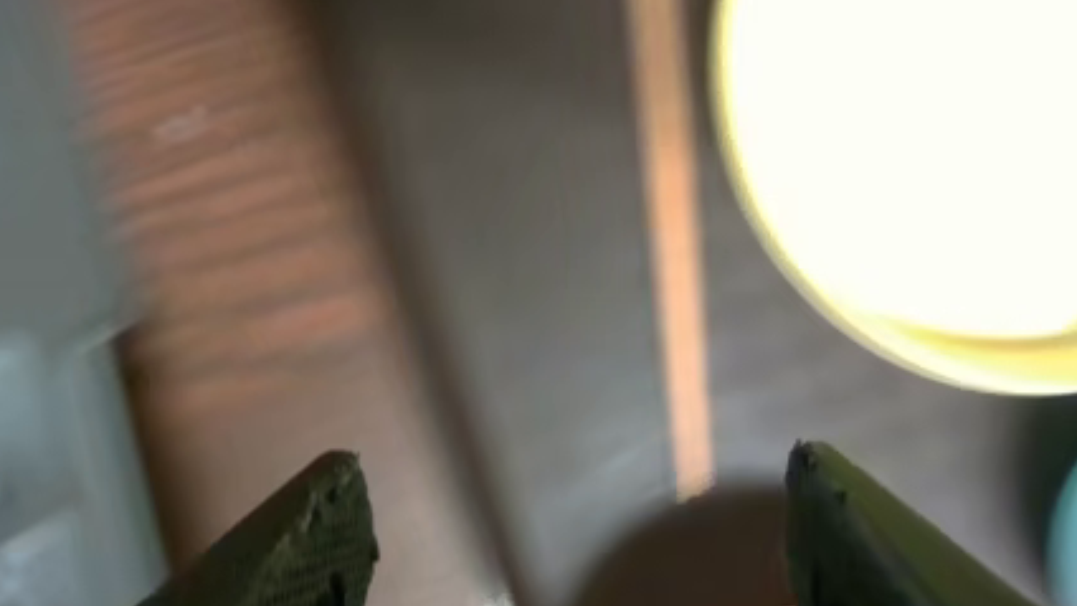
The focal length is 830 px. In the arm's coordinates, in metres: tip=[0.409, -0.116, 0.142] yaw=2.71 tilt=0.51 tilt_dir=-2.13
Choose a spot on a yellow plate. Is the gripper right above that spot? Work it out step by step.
Yellow plate: at (1037, 21)
Spot straight below the gripper: (520, 340)
Gap right in the image ≈ 0.157 m
Gap up in the image ≈ 0.097 m
Image right, in the arm's axes = (cos(yaw), sin(yaw)) = (cos(2.71), sin(2.71)) = (-0.908, 0.418)
Image up, in the arm's axes = (-sin(yaw), cos(yaw)) = (-0.418, -0.908)
Move = gap right * image right + gap up * image up = 0.157 * (-0.908, 0.418) + 0.097 * (-0.418, -0.908) = (-0.183, -0.022) m
Goal = tip + move = (0.409, -0.116) + (-0.183, -0.022) = (0.226, -0.138) m
Length of the move = sqrt((-0.183)^2 + (-0.022)^2) = 0.184 m
Lined up (within 0.02 m)? 0.184 >= 0.02, so no
